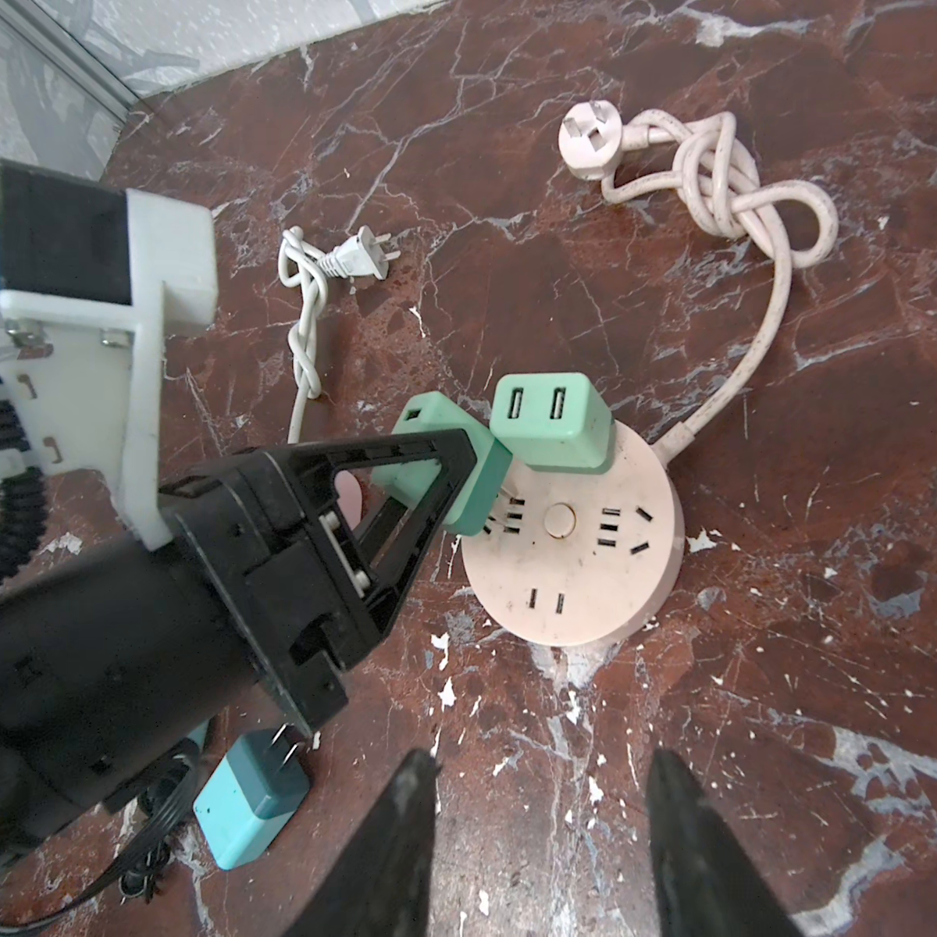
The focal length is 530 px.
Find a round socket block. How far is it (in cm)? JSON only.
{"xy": [571, 564], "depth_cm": 22.9}
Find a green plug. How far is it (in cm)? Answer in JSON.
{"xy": [550, 415], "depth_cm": 20.3}
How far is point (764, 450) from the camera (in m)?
0.24
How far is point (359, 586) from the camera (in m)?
0.16
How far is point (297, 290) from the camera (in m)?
0.40
